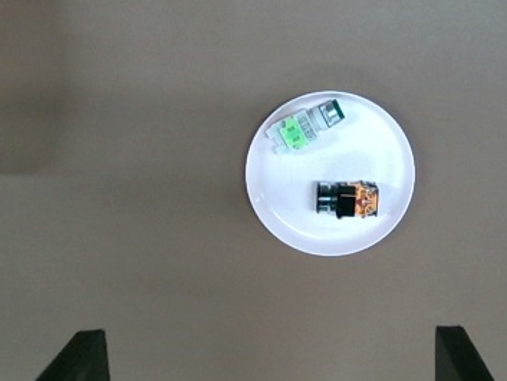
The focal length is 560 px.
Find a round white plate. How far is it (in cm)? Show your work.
Position in the image: (366, 147)
Edges: (246, 173), (414, 173)
Span in the image = 414 - 246 = 168 px
Physical span: about 18.4 cm
Distance from the camera = focal length * physical span / span in the image = 560 * 18.4 / 168 = 61.3 cm
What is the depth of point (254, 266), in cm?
64.7
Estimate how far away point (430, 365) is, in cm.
65.9
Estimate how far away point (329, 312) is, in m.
0.653
